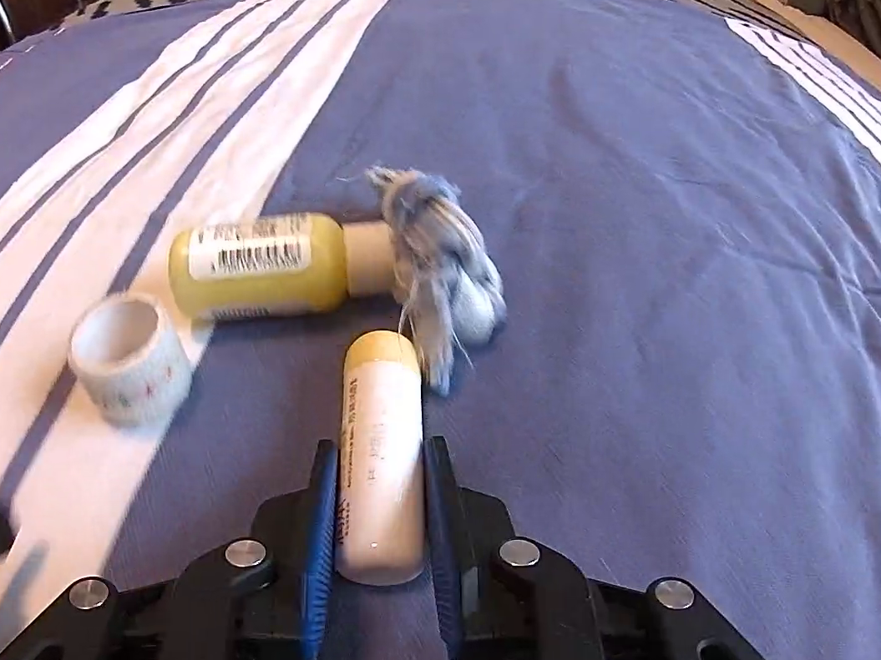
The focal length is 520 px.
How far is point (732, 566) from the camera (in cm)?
9.3
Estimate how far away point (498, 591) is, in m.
0.072
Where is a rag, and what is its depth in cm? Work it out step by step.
Position in the image: (444, 269)
Edges: (395, 286), (488, 253)
Apparent size = sqrt((488 - 395)^2 + (286 - 253)^2) = 99 px
Physical size: about 2.7 cm
Distance = focal length * physical size / apparent size = 520 * 2.7 / 99 = 14.2 cm
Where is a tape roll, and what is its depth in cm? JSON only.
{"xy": [131, 360], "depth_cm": 12.3}
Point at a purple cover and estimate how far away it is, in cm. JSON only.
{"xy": [670, 202], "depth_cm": 19.3}
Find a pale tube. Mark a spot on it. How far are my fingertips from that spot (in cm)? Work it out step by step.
Where the fingertips would meet: at (379, 475), depth: about 12.9 cm
Pale tube: at (382, 452), depth: about 11.1 cm
Forward = object depth - fingertip depth = 11.1 - 12.9 = -1.8 cm
Right of the fingertips: about 0.0 cm
Down from the fingertips: about -1.0 cm
Straight-line distance = sqrt(forward^2 + right^2 + down^2) = sqrt((-1.8)^2 + 0.0^2 + (-1.0)^2) = 2.1 cm
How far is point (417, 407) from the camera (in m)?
0.124
